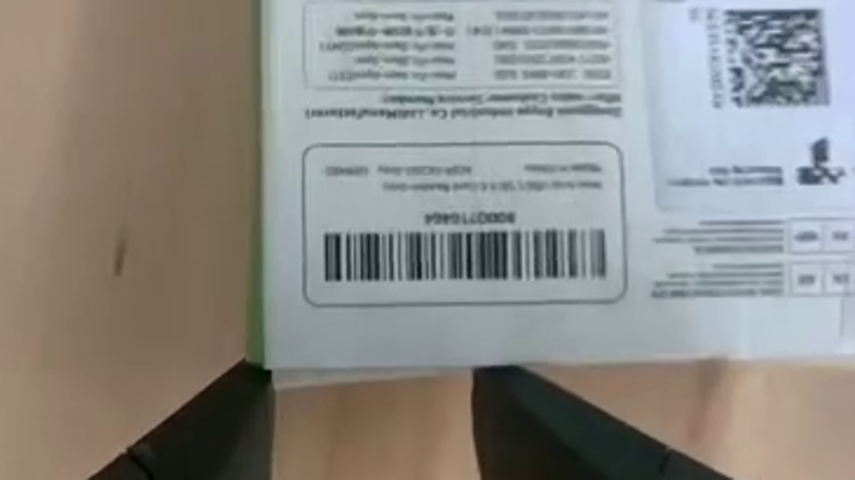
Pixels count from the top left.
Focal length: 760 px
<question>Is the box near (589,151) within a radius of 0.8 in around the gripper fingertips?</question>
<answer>no</answer>
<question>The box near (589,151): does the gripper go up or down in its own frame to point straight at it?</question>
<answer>up</answer>
